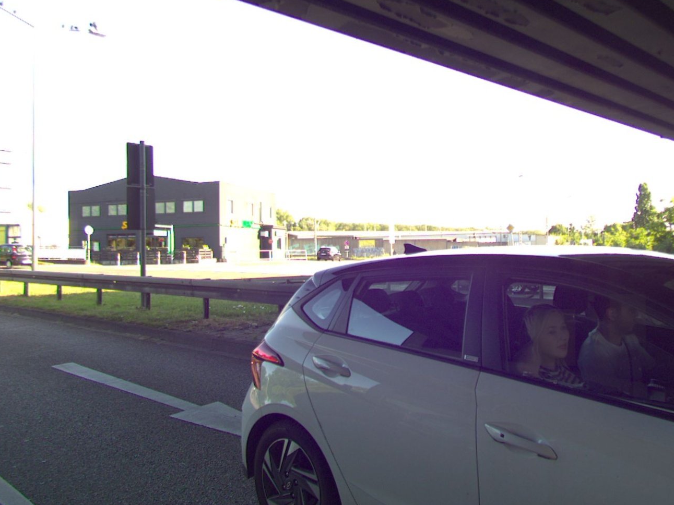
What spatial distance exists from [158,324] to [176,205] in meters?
43.7

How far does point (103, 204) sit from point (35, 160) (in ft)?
117

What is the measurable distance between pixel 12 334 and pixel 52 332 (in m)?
0.59

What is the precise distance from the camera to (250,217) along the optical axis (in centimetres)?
5392

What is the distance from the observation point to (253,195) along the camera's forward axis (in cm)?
5455

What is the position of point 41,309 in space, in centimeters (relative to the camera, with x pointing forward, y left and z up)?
(1195, 633, -119)

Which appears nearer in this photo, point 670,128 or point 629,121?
point 629,121

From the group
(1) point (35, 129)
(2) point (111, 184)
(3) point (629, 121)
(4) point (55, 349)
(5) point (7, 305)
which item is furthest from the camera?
(2) point (111, 184)

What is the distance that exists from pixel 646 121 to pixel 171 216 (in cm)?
4421

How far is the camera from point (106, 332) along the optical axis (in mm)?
9439

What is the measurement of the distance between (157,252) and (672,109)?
4285 cm

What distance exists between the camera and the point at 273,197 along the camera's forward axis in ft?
192

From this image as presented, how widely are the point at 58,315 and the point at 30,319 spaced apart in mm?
1236

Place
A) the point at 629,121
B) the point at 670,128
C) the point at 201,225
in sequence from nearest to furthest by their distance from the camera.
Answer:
the point at 629,121 < the point at 670,128 < the point at 201,225

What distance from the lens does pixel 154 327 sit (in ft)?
28.9

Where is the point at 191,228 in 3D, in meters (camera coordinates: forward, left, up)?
(50.09, 13.45, 2.24)

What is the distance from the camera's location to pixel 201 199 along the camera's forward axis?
49750 millimetres

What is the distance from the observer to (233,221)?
1997 inches

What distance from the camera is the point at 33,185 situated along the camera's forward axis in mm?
20336

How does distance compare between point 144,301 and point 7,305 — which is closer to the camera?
point 144,301

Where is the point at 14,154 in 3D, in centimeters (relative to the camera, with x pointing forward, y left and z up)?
(2315, 1344, 405)

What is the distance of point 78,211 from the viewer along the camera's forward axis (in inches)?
2185

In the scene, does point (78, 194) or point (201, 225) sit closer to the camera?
point (201, 225)
